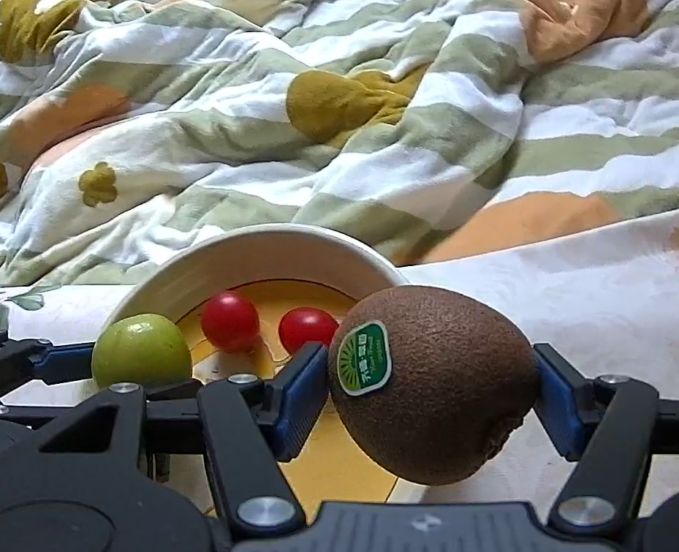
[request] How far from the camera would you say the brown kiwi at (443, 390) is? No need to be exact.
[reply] From the viewpoint of this photo, the brown kiwi at (443, 390) is 11 cm away.
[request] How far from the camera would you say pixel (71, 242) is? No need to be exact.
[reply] From the viewpoint of this photo, pixel (71, 242) is 69 cm away.
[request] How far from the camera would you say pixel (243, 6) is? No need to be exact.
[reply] From the viewpoint of this photo, pixel (243, 6) is 85 cm away.
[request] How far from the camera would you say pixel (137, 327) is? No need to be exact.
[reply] From the viewpoint of this photo, pixel (137, 327) is 25 cm away.
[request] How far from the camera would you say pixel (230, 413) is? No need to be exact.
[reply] From the viewpoint of this photo, pixel (230, 413) is 9 cm away.
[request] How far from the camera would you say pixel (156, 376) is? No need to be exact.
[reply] From the viewpoint of this photo, pixel (156, 376) is 24 cm away.
